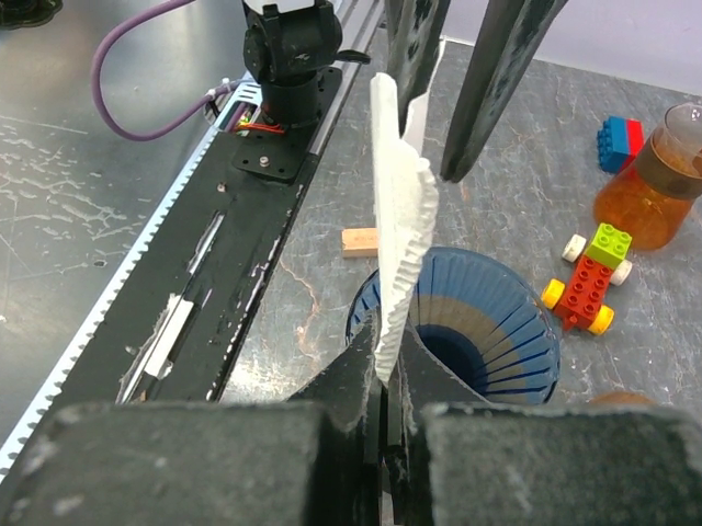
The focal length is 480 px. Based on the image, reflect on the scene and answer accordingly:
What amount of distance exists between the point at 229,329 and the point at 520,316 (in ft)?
0.892

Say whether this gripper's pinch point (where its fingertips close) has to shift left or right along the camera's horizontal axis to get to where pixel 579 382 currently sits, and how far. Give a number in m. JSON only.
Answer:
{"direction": "right", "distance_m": 0.189}

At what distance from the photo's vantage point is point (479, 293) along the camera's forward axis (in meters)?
0.240

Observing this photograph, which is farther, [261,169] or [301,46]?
[261,169]

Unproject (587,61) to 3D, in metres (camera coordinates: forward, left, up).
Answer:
(0.707, -0.369, 0.314)

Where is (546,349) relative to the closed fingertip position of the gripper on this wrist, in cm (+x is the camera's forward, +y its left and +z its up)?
(6.0, -7.8, -2.2)

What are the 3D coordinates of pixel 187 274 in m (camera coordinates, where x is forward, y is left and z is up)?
(0.447, 0.148, -0.011)

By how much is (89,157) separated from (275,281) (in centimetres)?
25.3

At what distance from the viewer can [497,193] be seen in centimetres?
51.5

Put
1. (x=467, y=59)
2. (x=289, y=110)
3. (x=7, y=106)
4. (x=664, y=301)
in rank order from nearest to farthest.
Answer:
(x=664, y=301) < (x=289, y=110) < (x=7, y=106) < (x=467, y=59)

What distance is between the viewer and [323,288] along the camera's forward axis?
1.461ft

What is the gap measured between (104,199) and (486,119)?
481mm

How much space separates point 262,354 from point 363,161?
0.805 feet

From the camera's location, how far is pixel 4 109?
55.7 cm

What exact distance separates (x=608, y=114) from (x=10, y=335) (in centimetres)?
69.2

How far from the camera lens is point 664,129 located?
0.399 m

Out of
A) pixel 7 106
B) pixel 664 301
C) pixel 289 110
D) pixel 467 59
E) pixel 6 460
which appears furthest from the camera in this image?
pixel 467 59

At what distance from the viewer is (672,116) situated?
0.405m

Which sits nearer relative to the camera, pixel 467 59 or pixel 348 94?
pixel 348 94

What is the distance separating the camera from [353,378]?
3.53 inches

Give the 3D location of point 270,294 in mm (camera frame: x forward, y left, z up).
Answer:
(441, 72, -29)

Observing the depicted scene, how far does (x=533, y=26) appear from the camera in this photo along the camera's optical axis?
85mm

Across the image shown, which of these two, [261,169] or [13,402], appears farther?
[261,169]

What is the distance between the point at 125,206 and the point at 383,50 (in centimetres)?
39.1

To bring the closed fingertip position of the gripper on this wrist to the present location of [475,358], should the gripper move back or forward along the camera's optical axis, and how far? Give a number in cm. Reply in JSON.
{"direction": "forward", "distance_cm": 10.9}

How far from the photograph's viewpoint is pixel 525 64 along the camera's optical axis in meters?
0.091

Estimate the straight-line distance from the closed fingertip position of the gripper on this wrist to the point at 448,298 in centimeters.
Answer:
11.0
